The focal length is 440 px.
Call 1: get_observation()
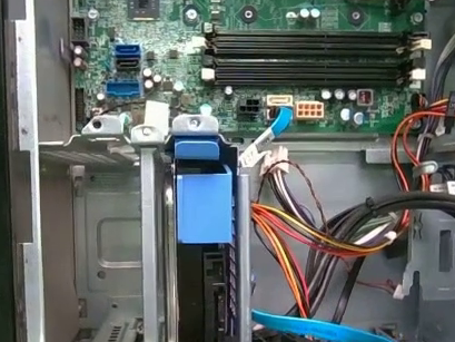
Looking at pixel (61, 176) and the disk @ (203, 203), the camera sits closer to the disk @ (203, 203).
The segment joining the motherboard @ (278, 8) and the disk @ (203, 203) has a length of 0.198 m.
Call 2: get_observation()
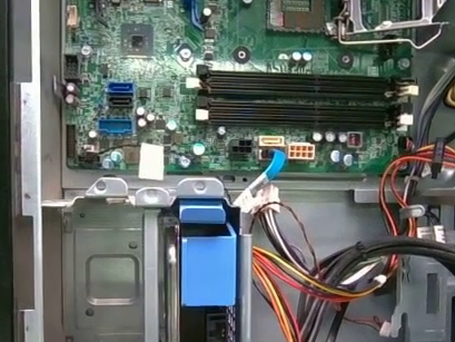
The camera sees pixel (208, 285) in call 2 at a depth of 0.160 m.
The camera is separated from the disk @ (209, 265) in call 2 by 0.161 m.
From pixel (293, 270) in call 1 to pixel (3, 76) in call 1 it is 0.178 m.
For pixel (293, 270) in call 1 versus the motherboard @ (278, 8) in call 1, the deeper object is the motherboard @ (278, 8) in call 1.
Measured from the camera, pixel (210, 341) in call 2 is 0.164 m away.
